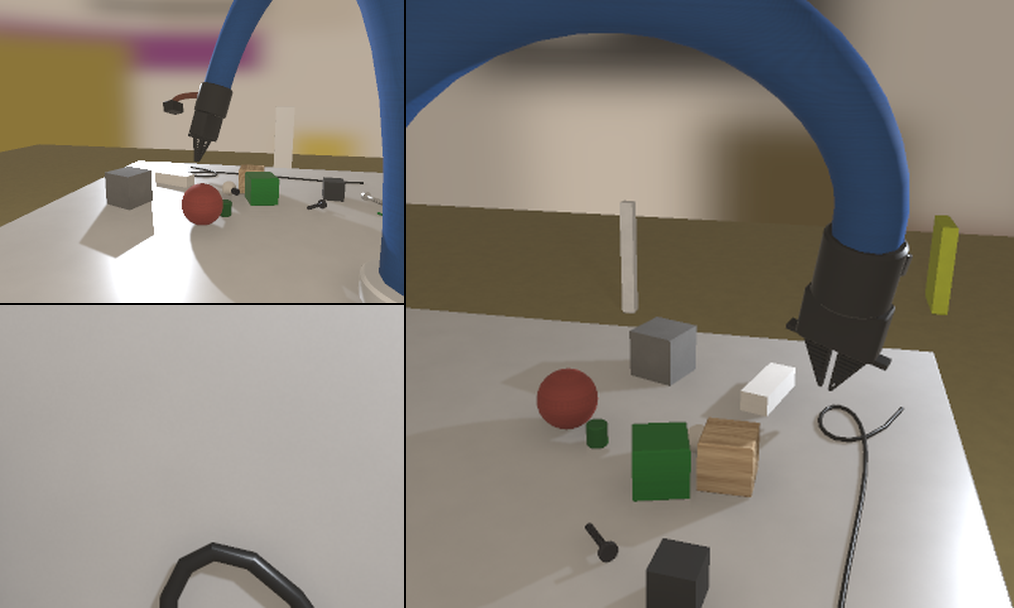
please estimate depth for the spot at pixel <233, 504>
Approx. 0.140 m.

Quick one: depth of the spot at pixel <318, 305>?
Approx. 0.130 m.

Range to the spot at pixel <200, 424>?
Approx. 0.138 m.

